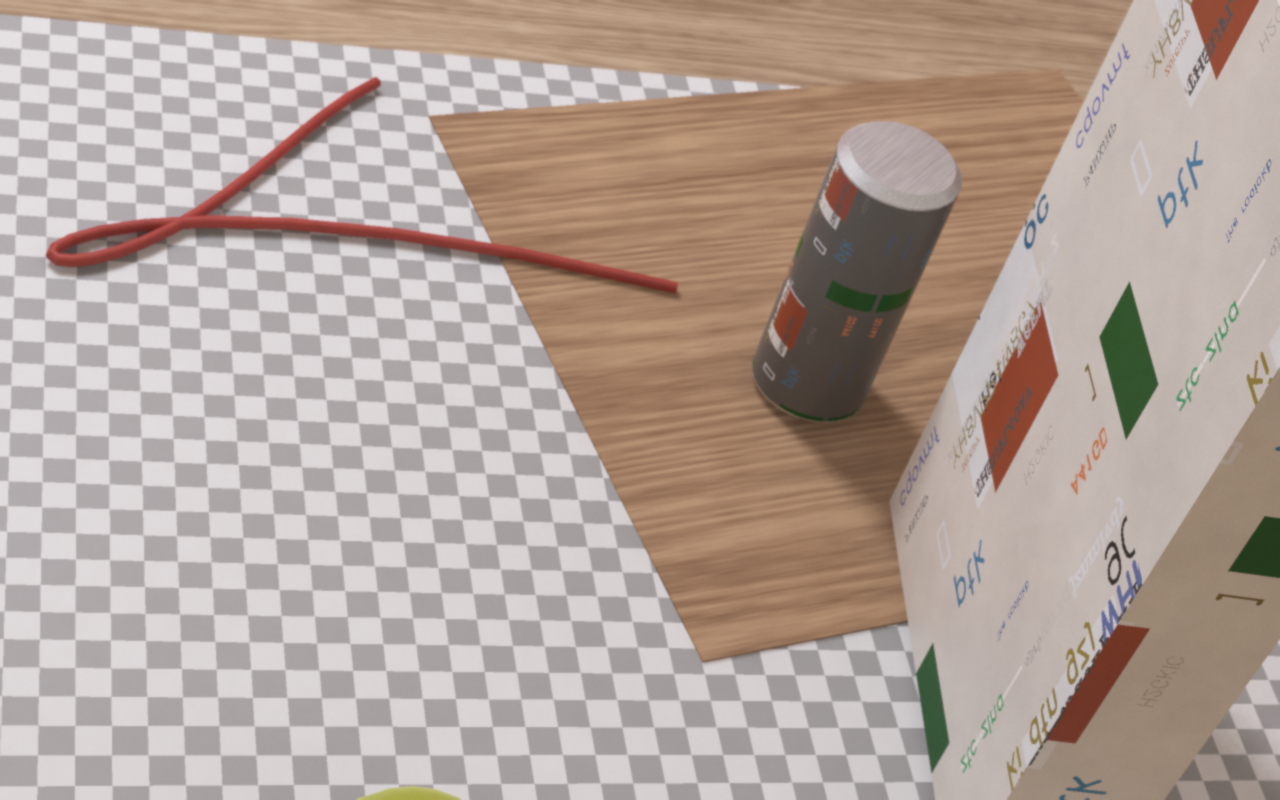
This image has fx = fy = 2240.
Query: Depth reading at the can at (855, 270)?
Result: approx. 35.9 inches
Query: Along the optical axis, what's the offset from the spot at (1075, 194) to the spot at (1037, 166)?
Result: approx. 13.9 inches
Query: camera to the spot at (439, 416) distance pls
Result: approx. 36.6 inches
